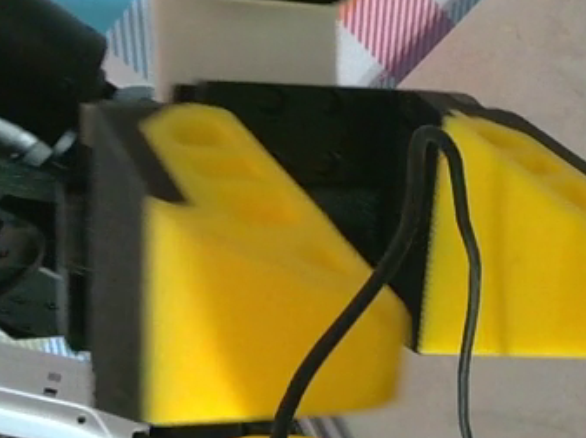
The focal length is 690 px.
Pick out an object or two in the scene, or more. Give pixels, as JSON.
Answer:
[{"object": "hair-thin black cable", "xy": [463, 353]}]

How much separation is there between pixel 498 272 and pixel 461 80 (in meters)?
0.536

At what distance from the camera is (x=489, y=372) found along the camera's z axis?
474mm

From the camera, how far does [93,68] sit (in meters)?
0.212

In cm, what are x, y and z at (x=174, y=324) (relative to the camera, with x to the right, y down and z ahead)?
(-1.6, 1.5, 9.4)

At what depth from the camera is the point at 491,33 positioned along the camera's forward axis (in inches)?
25.82

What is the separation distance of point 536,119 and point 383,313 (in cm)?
51.6

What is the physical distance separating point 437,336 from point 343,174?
44mm

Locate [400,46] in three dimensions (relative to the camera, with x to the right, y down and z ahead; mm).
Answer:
(117, -189, 751)

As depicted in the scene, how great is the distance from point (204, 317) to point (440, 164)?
8.6cm

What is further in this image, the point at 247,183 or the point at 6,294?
the point at 6,294

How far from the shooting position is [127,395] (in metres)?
0.108

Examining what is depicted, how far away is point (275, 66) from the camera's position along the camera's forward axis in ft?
0.532

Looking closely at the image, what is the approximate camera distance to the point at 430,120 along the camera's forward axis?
0.162 metres

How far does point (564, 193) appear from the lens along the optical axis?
5.55 inches

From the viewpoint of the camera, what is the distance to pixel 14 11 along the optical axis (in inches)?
7.84

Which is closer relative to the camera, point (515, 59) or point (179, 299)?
point (179, 299)
